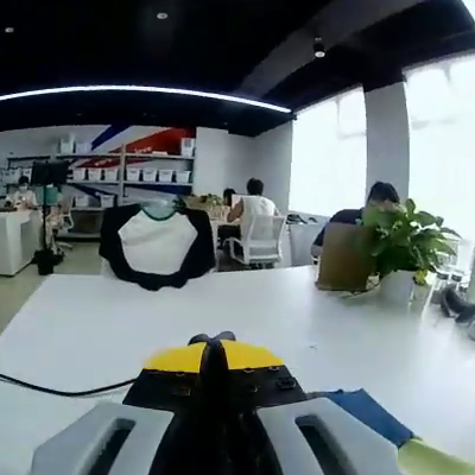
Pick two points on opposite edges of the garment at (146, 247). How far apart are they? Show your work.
Actual size ≈ 47.4 cm
Edge pixels: (99, 243), (214, 253)
Size in the image = √((214 − 99)² + (253 − 243)²) = 115 px
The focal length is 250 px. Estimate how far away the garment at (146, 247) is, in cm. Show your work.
Depth = focal length × actual size / size in the image = 250 × 47.4 / 115 = 103.0 cm
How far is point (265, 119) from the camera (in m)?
4.56
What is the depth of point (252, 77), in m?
3.00
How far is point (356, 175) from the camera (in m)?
2.76
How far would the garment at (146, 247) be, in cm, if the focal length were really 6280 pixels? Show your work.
Depth = focal length × actual size / size in the image = 6280 × 47.4 / 115 = 2588.5 cm
